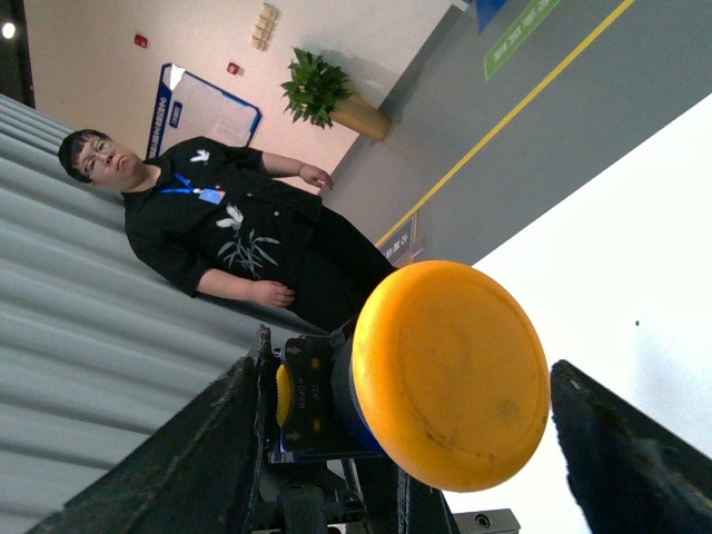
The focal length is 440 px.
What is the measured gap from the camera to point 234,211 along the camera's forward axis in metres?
1.500

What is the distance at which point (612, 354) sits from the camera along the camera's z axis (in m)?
0.383

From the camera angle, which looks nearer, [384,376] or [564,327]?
[384,376]

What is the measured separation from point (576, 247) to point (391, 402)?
0.465m

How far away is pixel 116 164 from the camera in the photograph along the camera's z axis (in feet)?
4.857

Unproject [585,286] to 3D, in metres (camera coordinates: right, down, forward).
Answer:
(0.226, 0.014, 0.435)

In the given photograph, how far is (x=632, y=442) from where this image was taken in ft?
0.238

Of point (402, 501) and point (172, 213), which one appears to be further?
point (172, 213)

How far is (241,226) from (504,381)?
1494 mm

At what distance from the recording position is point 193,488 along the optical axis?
70 mm

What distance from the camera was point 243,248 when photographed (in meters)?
1.497

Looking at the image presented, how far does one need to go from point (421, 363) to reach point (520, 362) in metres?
0.020

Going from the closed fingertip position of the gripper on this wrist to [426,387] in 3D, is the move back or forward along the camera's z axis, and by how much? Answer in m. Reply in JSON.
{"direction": "back", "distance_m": 0.036}

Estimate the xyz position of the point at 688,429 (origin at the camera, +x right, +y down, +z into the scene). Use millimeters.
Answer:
(234, 111, 309)

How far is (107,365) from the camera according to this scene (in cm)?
151.0

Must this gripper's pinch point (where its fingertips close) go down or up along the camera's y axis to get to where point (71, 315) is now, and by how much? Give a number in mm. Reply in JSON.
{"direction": "down", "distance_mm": 125}

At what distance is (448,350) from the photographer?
0.068 m

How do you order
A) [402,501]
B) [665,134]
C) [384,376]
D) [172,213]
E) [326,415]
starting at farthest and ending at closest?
[172,213] → [665,134] → [402,501] → [326,415] → [384,376]

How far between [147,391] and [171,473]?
66.07 inches

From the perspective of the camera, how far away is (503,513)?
17.2 cm

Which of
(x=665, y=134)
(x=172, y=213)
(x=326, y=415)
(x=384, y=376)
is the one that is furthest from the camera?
(x=172, y=213)

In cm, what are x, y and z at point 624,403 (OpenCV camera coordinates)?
(5.0, 2.5, 8.2)

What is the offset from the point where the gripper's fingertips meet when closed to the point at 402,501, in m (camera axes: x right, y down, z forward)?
(0.005, 0.044, 0.028)

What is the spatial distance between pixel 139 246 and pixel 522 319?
5.350 ft

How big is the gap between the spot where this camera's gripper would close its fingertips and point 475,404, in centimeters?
3.5

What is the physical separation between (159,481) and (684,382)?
0.378 m

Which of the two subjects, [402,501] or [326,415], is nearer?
[326,415]
